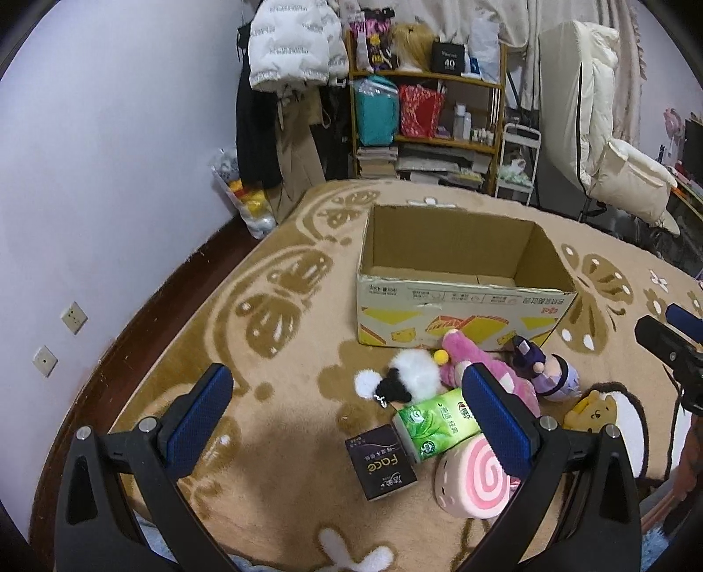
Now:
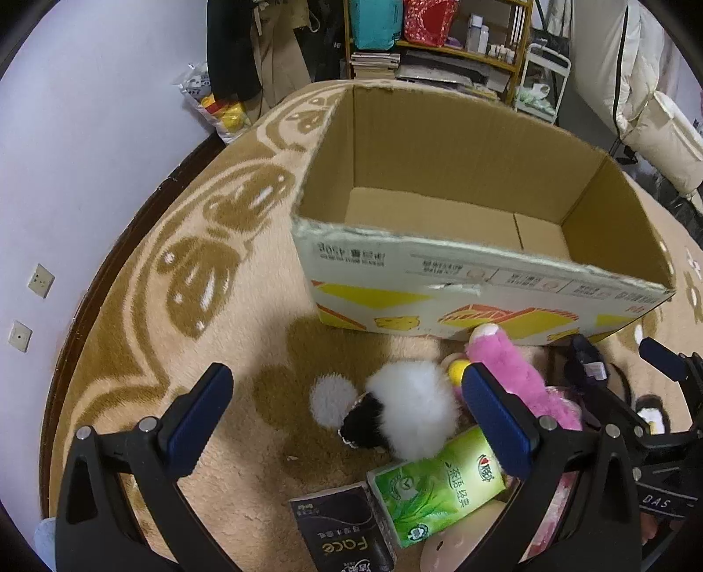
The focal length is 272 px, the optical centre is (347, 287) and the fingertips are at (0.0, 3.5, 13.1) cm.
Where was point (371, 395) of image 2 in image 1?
[392, 368]
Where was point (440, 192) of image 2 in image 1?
[426, 267]
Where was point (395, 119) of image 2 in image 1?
[397, 225]
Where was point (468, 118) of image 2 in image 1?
[442, 219]
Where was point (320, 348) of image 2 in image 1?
[359, 356]
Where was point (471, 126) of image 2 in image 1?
[442, 226]
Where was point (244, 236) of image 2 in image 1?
[301, 296]
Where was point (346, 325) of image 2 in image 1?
[374, 341]
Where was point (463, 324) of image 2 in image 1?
[439, 332]
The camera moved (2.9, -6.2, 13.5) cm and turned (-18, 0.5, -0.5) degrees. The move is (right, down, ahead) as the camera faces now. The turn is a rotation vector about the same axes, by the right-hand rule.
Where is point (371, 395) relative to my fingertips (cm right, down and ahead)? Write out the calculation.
In image 1: (392, 368)
Lens distortion: small
Without the rotation = (392, 368) rotated by (18, -0.5, 0.5) degrees = (387, 281)
Shift in y = 281 - 395 = -114 px
Pixels from centre = 281 - 287 = -6 px
Depth = (focal length * move down - pixels from centre * move ahead) / shift = (272 * (-6.2) - (-6) * 13.5) / (-114) = (-1686.4 - (-81)) / (-114) = -1605.4 / (-114) = 14.1 cm
Right of the camera ≈ 1.3 cm
Down from the camera ≈ 6.0 cm
From the fingertips = (right, down, depth) - fingertips = (1.3, 6.0, 14.1) - (0.0, 3.5, 13.1) = (1.3, 2.5, 1.0) cm
Between the fingers? no
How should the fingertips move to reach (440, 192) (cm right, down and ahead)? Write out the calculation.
In image 1: (426, 267)
Lens distortion: too large to triangulate
Depth ≈ 24.0 cm
Right of the camera ≈ 8.9 cm
Down from the camera ≈ -9.1 cm
From the fingertips = (right, down, depth) - fingertips = (8.9, -9.1, 24.0) - (0.0, 3.5, 13.1) = (8.9, -12.6, 10.9) cm
Between the fingers? no
